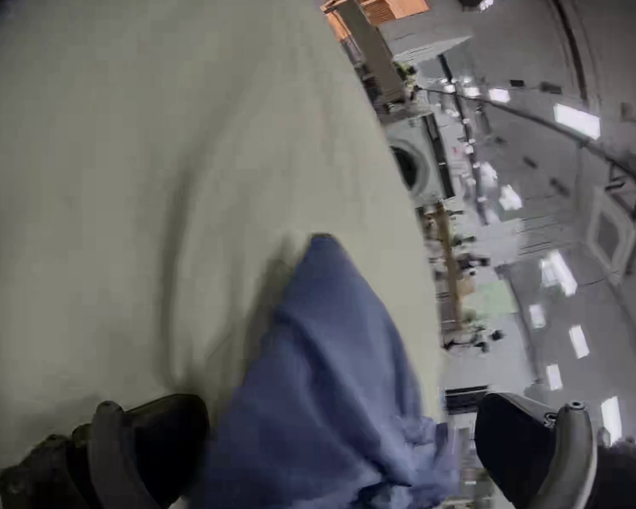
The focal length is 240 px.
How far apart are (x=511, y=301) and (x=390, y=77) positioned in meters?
5.378

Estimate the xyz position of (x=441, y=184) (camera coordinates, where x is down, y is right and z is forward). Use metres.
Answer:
(-0.461, 0.769, 1.372)

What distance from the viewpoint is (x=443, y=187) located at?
137.6 cm

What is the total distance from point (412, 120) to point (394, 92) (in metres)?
0.221

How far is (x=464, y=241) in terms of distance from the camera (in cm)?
503.7

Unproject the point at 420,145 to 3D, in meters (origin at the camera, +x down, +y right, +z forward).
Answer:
(-0.655, 0.583, 1.257)

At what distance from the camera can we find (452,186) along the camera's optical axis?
1.372 m

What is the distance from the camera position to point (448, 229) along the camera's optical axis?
1.520 meters

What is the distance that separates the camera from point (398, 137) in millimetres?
1271

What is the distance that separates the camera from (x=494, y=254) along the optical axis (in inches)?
229.94

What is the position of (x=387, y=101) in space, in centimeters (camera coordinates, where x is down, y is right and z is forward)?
(-99.0, 41.5, 131.3)

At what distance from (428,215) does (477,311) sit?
4.010 metres

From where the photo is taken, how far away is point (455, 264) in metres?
1.676

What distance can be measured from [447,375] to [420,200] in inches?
174.92

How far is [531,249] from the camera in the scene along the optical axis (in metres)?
5.280

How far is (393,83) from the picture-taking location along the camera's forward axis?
113.5 cm

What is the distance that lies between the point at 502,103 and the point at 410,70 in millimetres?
5683
